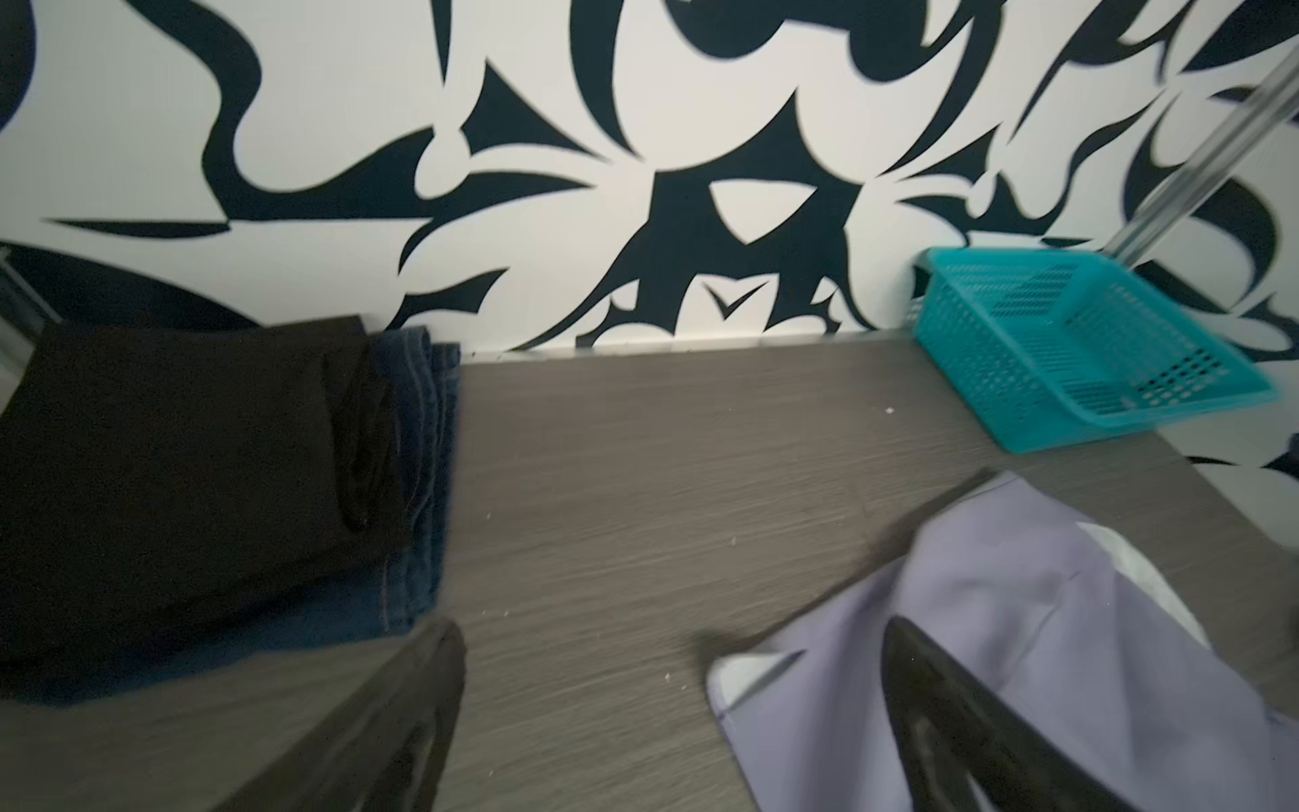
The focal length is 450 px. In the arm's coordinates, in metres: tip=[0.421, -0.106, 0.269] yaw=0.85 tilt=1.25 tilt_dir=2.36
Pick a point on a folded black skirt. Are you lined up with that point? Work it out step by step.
Folded black skirt: at (176, 457)
Spot straight below the gripper: (585, 793)
Error right in the image ~ -0.244 m
Error up in the image ~ 0.120 m
Image right, in the arm's axes = (cos(yaw), sin(yaw)) = (cos(0.85), sin(0.85)) = (0.660, 0.751)
Image up, in the arm's axes = (-sin(yaw), cos(yaw)) = (-0.751, 0.660)
Move = error right * image right + error up * image up = -0.244 * (0.660, 0.751) + 0.120 * (-0.751, 0.660) = (-0.251, -0.104) m
New position = tip + move = (0.421, -0.106) + (-0.251, -0.104) = (0.170, -0.210) m
Distance to move = sqrt((-0.251)**2 + (-0.104)**2) = 0.272 m
Lined up (within 0.02 m)? 0.272 >= 0.02, so no
